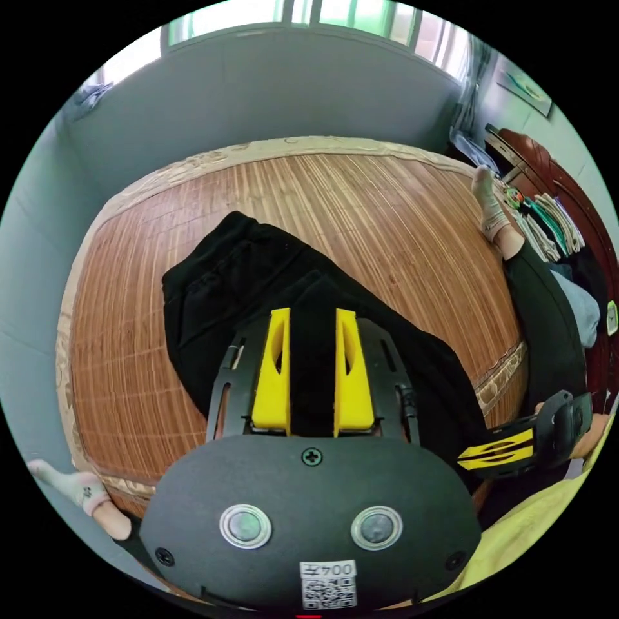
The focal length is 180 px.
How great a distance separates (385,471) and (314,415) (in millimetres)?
188

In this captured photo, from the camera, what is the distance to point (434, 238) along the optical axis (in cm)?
36.1

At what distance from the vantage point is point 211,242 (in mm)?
256

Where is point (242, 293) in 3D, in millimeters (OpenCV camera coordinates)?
(-99, -32, 255)

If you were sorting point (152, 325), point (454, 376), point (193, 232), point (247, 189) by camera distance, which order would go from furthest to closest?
1. point (247, 189)
2. point (193, 232)
3. point (152, 325)
4. point (454, 376)

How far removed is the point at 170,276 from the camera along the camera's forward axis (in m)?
0.233

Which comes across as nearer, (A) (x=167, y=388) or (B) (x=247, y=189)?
(A) (x=167, y=388)

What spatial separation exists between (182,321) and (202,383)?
0.299 ft

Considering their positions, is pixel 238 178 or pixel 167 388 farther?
pixel 238 178

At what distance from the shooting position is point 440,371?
0.219 metres

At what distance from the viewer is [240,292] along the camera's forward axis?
0.833ft

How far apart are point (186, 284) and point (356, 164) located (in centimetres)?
57.3

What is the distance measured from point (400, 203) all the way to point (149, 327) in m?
0.630

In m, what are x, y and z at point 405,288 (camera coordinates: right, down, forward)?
(0.175, -0.049, 0.307)

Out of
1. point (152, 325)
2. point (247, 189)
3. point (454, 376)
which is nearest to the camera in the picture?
point (454, 376)

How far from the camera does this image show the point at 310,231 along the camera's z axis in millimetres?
334

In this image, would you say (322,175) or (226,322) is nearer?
(226,322)

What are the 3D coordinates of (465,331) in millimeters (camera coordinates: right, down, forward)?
(314, 33, 287)

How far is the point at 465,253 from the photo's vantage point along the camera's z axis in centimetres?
35.9

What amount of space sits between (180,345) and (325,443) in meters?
0.245

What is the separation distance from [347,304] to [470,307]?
12.09 inches

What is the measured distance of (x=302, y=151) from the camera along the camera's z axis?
0.448 meters

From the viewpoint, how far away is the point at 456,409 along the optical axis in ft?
0.661
